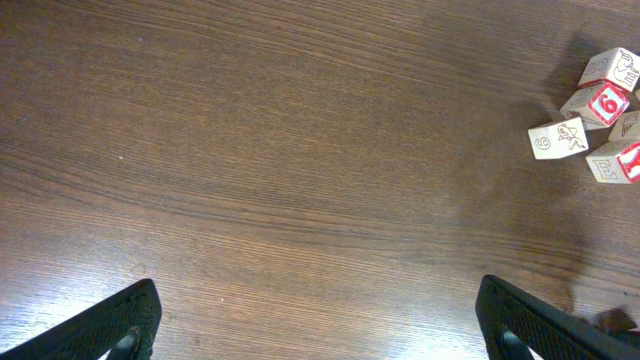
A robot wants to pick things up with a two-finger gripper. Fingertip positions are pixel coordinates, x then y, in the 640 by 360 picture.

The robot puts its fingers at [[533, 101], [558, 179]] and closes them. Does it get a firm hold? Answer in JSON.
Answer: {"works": true}

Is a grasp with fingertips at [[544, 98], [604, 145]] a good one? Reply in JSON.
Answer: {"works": false, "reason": "slips"}

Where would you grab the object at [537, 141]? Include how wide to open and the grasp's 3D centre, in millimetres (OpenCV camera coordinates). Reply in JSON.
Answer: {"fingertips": [[529, 117], [565, 163]], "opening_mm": 58, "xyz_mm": [219, -39, 311]}

